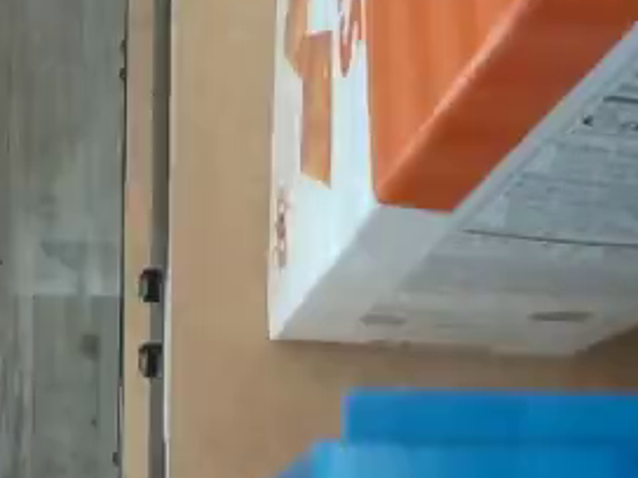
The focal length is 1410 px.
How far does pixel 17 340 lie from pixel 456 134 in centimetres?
89.9

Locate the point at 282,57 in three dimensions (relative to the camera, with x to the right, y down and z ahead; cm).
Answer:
(-0.8, -4.0, 31.2)

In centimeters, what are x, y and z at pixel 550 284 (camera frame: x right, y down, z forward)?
(4.0, 0.8, 24.8)

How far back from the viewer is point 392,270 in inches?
9.60

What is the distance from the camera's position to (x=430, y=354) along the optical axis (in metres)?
0.328

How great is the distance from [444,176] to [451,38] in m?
0.034

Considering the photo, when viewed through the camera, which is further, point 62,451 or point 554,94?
point 62,451

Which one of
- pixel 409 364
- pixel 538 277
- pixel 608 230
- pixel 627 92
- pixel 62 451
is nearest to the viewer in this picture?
pixel 627 92

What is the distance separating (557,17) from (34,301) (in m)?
0.939

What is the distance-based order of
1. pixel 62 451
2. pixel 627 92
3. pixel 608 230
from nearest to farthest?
pixel 627 92 < pixel 608 230 < pixel 62 451

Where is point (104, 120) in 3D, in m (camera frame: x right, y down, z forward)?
(-0.165, -0.091, 1.080)

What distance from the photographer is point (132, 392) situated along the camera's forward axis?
973 millimetres

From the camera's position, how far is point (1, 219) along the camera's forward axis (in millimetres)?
1050

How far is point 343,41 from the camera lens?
22.7 centimetres

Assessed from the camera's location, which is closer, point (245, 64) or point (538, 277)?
point (538, 277)

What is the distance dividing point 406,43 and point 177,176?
161 millimetres

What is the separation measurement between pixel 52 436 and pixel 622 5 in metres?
0.931

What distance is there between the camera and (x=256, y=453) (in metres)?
0.321

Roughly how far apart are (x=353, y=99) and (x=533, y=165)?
0.160ft

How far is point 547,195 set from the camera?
19.1 cm

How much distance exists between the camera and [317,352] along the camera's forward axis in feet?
1.074

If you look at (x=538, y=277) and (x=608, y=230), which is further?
(x=538, y=277)

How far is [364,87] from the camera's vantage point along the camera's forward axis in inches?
8.19
